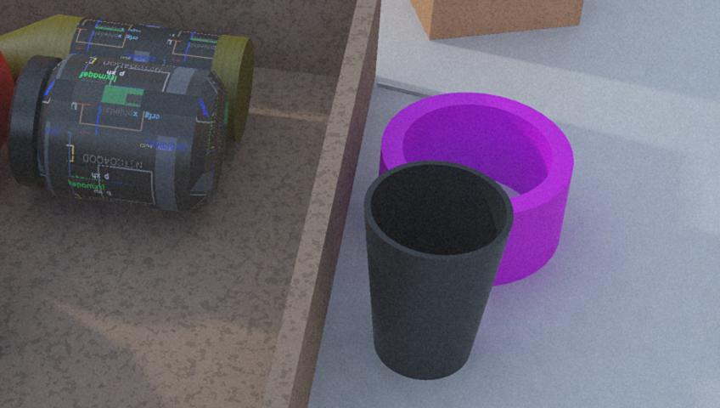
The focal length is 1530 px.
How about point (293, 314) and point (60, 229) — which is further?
point (60, 229)

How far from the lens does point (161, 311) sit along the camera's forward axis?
2.402 ft

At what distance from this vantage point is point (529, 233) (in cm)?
74.7

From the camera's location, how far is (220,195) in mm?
798

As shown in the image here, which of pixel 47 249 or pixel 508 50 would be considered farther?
pixel 508 50

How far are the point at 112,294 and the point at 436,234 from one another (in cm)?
16.0

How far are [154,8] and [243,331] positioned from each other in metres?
0.231

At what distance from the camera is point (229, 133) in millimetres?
808

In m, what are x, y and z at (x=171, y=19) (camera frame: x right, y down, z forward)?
(-0.107, -0.105, 0.870)

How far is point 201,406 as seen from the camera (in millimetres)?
689

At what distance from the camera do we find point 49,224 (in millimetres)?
773

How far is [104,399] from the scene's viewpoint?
27.11 inches

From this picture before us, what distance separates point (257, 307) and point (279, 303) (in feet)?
0.036

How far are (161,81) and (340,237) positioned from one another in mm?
120

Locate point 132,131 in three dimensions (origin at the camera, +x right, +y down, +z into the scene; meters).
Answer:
(-0.109, -0.035, 0.732)

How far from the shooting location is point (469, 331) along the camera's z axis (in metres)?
0.697

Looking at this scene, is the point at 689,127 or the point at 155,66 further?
the point at 689,127
